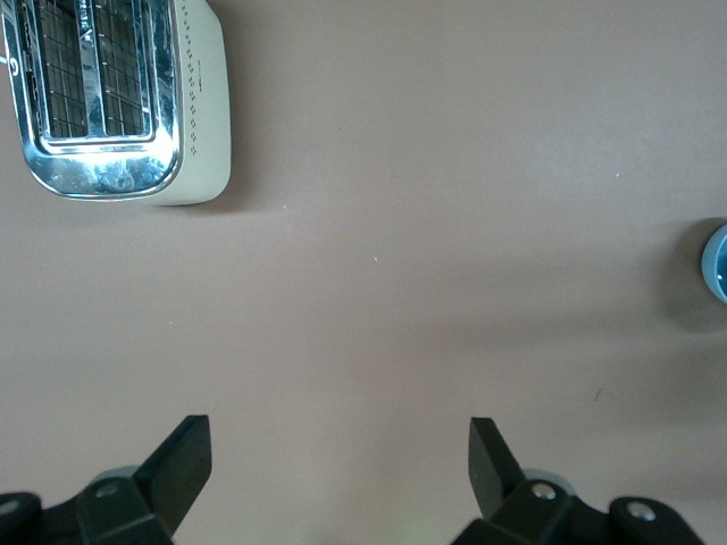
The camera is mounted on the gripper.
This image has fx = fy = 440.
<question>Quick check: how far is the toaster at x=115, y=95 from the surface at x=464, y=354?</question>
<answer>512 millimeters</answer>
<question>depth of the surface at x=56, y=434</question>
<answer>631 millimeters</answer>
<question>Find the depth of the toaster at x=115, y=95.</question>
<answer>423 millimeters</answer>
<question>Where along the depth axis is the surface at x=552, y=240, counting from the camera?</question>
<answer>595 millimeters</answer>
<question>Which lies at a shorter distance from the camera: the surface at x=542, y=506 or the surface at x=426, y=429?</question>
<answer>the surface at x=542, y=506</answer>
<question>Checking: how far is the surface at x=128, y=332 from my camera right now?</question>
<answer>612 millimeters</answer>
